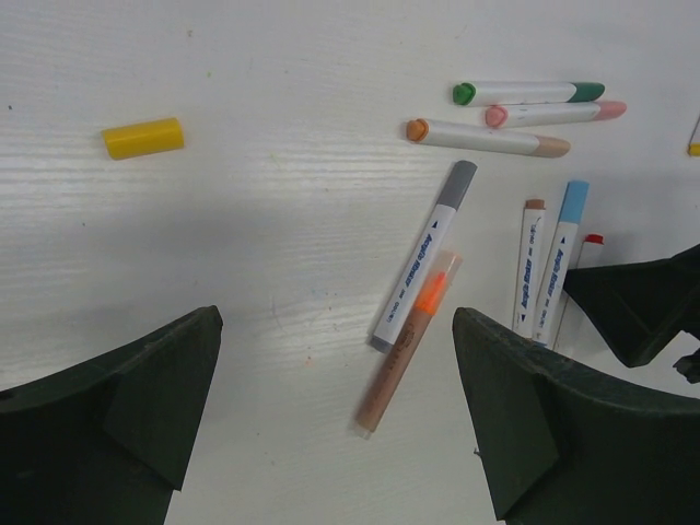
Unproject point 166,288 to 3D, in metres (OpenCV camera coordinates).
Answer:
(-0.085, 0.009, 0.195)

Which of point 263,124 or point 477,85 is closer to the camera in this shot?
point 263,124

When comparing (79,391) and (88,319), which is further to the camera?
(88,319)

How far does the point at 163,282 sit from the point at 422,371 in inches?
6.19

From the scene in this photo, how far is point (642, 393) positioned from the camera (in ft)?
0.245

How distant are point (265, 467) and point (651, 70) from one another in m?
0.387

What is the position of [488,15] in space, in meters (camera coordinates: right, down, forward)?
(0.080, -0.150, 0.252)

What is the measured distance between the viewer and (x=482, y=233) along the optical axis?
0.271 metres

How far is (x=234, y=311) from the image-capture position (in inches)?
8.25

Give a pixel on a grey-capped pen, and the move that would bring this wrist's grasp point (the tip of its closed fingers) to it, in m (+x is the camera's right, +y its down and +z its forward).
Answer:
(426, 255), offset (0.048, -0.024, 0.096)

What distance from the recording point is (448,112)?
0.815 ft

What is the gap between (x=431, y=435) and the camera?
273mm

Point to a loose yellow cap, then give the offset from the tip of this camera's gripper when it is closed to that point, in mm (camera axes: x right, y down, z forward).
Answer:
(143, 138), offset (-81, -70, 27)

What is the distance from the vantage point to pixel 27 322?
0.570 feet

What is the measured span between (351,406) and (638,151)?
29.0 cm

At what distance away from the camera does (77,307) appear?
181 mm

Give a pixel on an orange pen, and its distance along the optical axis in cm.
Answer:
(407,340), 24.9 cm

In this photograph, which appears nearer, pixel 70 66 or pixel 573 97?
pixel 70 66

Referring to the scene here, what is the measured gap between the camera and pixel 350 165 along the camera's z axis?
22.6cm

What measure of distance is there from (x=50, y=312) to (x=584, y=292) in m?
0.309
